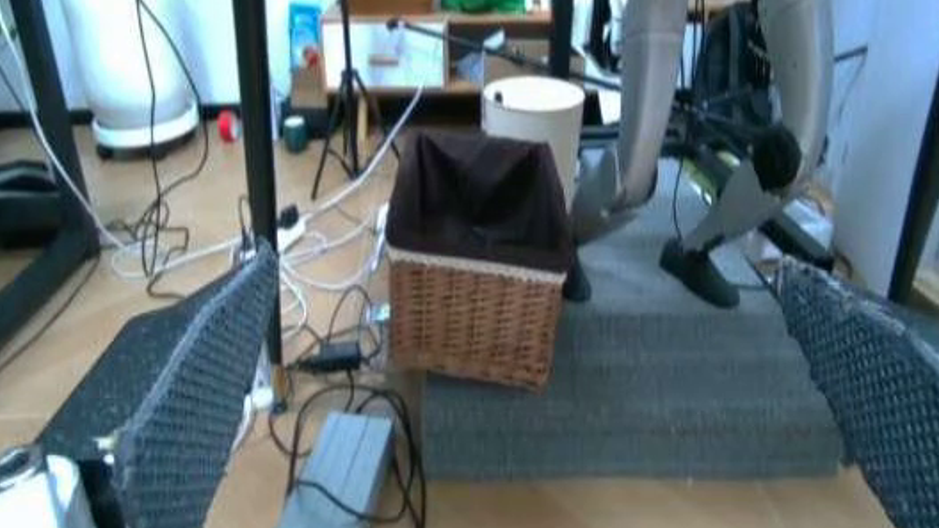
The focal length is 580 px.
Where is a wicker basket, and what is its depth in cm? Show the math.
Position in the image: (466, 319)
Edge pixels: (392, 307), (554, 332)
Size in the image = √((554 − 392)² + (332 − 307)²) = 164 px
Actual size ≈ 28.4 cm
Depth = focal length × actual size ÷ size in the image = 580 × 28.4 ÷ 164 = 100.4 cm
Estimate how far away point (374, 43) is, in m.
2.23
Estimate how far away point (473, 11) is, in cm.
225.3
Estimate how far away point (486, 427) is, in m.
1.01
